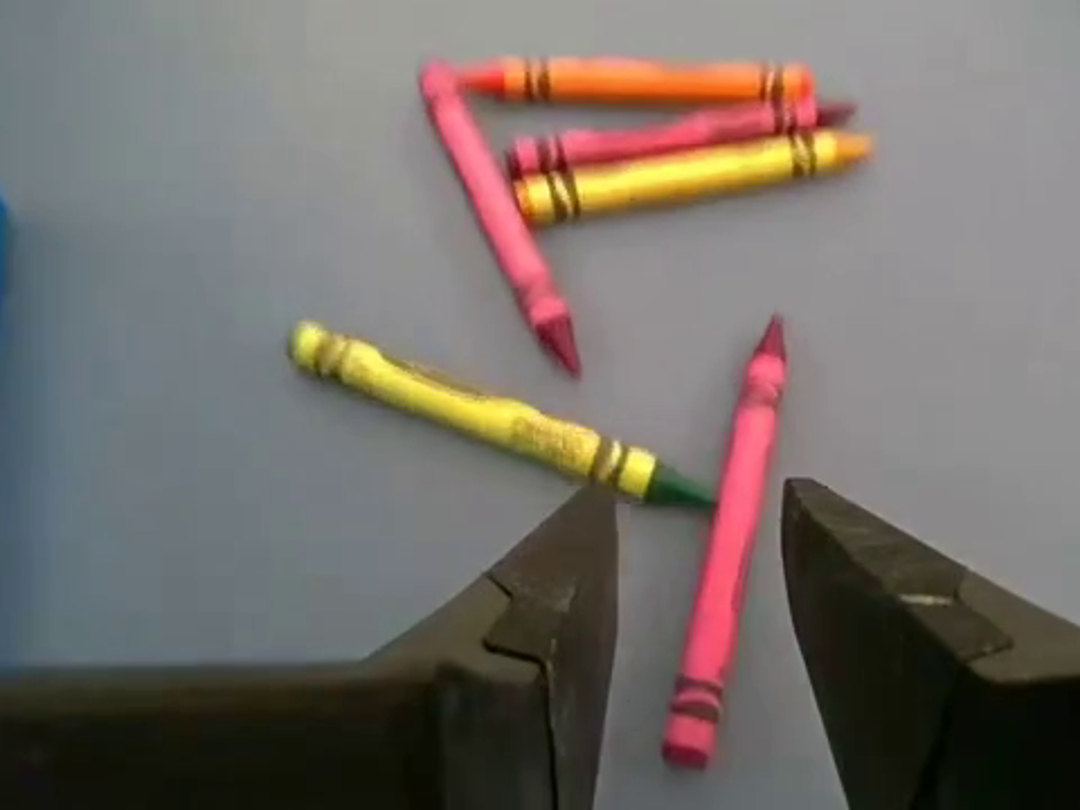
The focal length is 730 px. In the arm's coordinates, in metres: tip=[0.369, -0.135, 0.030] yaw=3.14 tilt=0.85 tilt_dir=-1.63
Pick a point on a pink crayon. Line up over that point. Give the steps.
Pink crayon: pixel (725, 543)
Spot straight below the gripper: (671, 585)
Error right in the picture ≈ 0.010 m
Error up in the picture ≈ 0.006 m
Picture right, in the arm's axes = (cos(yaw), sin(yaw)) = (cos(3.14), sin(3.14)) = (-1.000, 0.002)
Picture up, in the arm's axes = (-sin(yaw), cos(yaw)) = (-0.002, -1.000)
Move = error right × picture right + error up × picture up = 0.010 × (-1.000, 0.002) + 0.006 × (-0.002, -1.000) = (-0.010, -0.006) m
New position = tip + move = (0.369, -0.135) + (-0.010, -0.006) = (0.359, -0.141) m
Length of the move = √((-0.010)² + (-0.006)²) = 0.012 m
Lined up before moving (within 0.02 m)? 0.012 < 0.02, so yes
